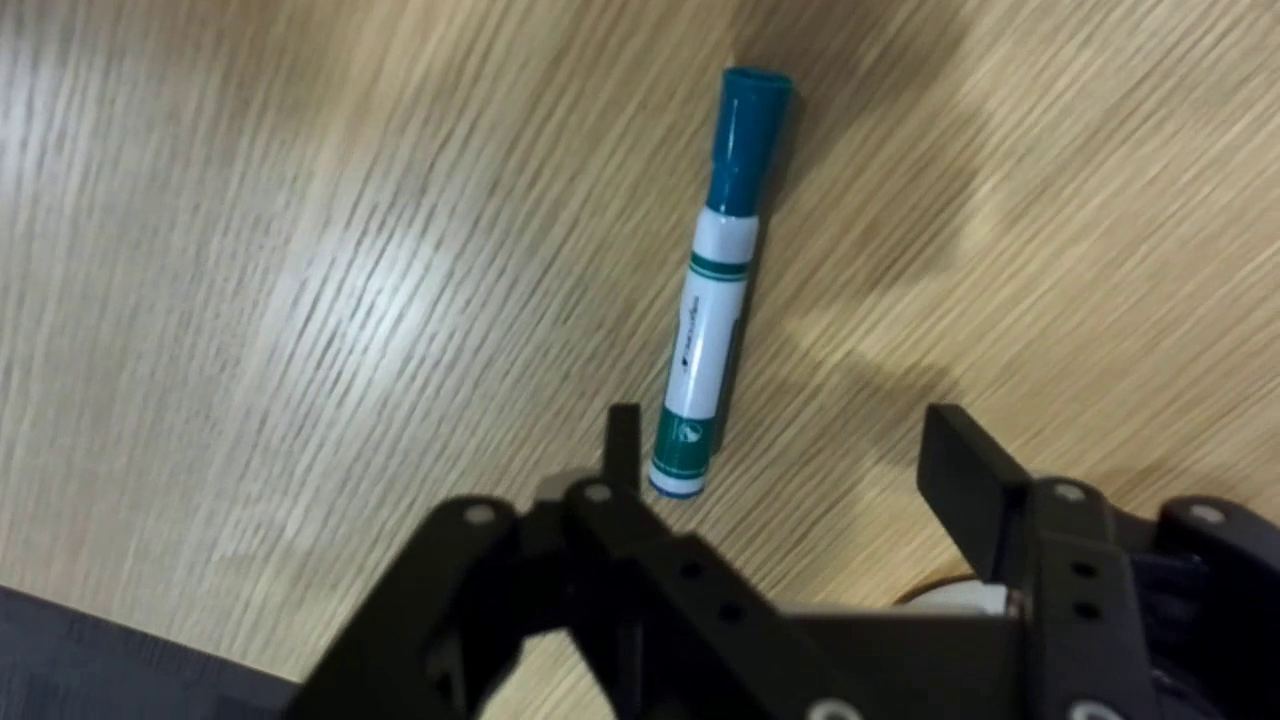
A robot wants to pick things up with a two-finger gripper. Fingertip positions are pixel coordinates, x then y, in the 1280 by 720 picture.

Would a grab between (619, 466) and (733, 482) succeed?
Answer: No

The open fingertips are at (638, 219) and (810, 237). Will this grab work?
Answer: Yes

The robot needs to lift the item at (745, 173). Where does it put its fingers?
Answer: [[643, 297], [775, 314]]

